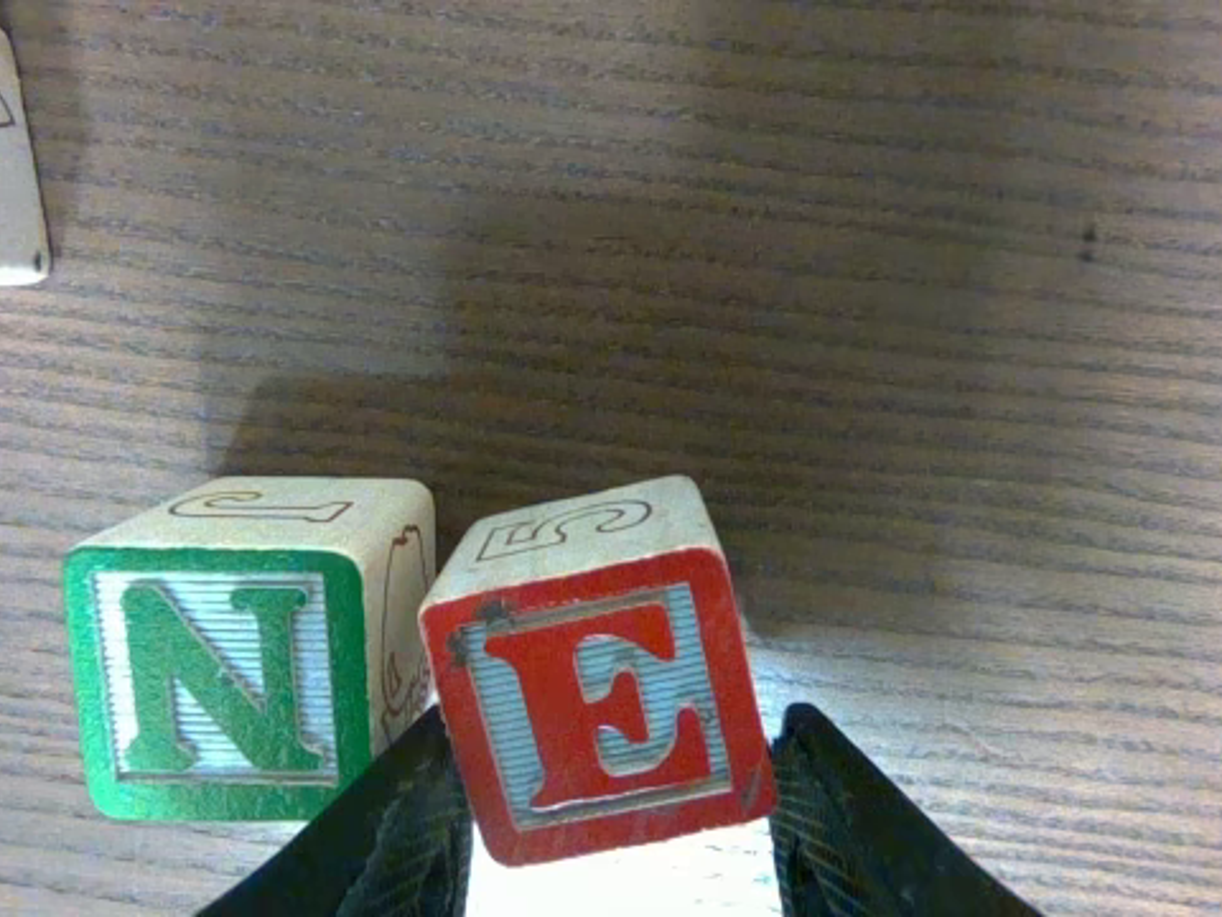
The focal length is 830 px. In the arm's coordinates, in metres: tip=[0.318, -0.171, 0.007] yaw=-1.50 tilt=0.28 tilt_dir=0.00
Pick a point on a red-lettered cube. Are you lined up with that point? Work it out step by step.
Red-lettered cube: pixel (584, 635)
Spot straight below the gripper: (607, 752)
Gap right in the picture ≈ -0.003 m
Gap up in the picture ≈ 0.019 m
Picture right, in the arm's axes = (cos(yaw), sin(yaw)) = (cos(-1.50), sin(-1.50)) = (0.071, -0.997)
Picture up, in the arm's axes = (-sin(yaw), cos(yaw)) = (0.997, 0.071)
Move = gap right · picture right + gap up · picture up = -0.003 · (0.071, -0.997) + 0.019 · (0.997, 0.071) = (0.019, 0.004) m
Target = tip + move = (0.318, -0.171) + (0.019, 0.004) = (0.337, -0.167) m
Length of the move = √(0.019² + 0.004²) = 0.019 m
Lined up (within 0.02 m)? 0.019 < 0.02, so yes
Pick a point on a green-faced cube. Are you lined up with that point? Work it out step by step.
Green-faced cube: pixel (243, 597)
Spot straight below the gripper: (607, 752)
Gap right in the picture ≈ -0.035 m
Gap up in the picture ≈ 0.023 m
Picture right, in the arm's axes = (cos(yaw), sin(yaw)) = (cos(-1.50), sin(-1.50)) = (0.071, -0.997)
Picture up, in the arm's axes = (-sin(yaw), cos(yaw)) = (0.997, 0.071)
Move = gap right · picture right + gap up · picture up = -0.035 · (0.071, -0.997) + 0.023 · (0.997, 0.071) = (0.020, 0.037) m
Target = tip + move = (0.318, -0.171) + (0.020, 0.037) = (0.338, -0.134) m
Length of the move = √(0.020² + 0.037²) = 0.042 m
Lined up (within 0.02 m)? 0.042 ≥ 0.02, so no
